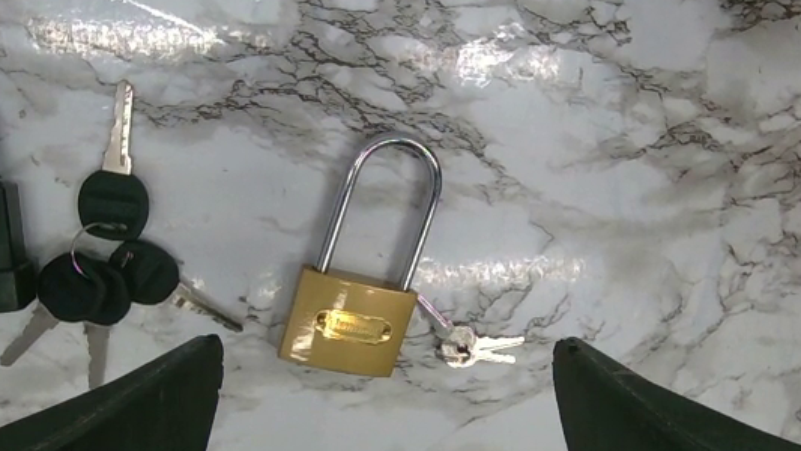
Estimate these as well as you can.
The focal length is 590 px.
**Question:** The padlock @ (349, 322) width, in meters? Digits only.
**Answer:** 0.046

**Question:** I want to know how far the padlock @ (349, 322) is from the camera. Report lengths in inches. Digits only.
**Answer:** 10.7

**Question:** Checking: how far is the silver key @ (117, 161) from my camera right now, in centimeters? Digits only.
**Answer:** 23.8

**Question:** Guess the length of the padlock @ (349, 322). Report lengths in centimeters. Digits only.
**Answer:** 11.3

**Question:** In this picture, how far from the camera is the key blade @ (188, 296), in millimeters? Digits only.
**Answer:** 264

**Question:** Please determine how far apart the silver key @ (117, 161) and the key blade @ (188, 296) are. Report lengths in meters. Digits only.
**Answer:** 0.065

